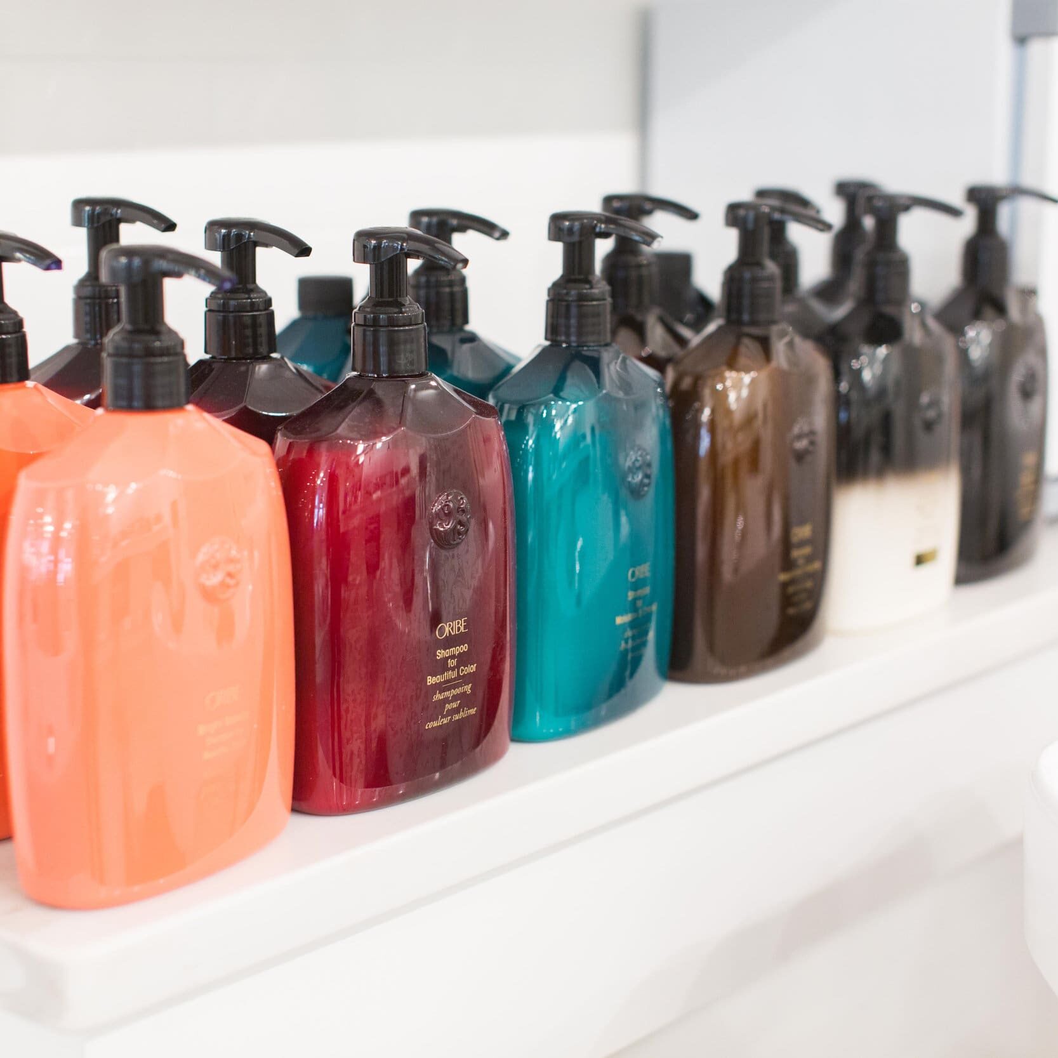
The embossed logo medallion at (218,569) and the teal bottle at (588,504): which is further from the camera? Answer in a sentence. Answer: Measured from the camera, the farther of the embossed logo medallion at (218,569) and the teal bottle at (588,504) is the teal bottle.
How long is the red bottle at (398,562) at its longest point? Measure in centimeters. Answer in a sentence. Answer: The estimated length of the red bottle at (398,562) is 23.9 cm.
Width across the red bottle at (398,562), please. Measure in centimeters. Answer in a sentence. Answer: The estimated width of the red bottle at (398,562) is 9.0 cm.
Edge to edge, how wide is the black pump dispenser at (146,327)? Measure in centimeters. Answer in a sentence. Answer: The real-world width of the black pump dispenser at (146,327) is close to 6.3 cm.
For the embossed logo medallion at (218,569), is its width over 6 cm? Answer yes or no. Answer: no
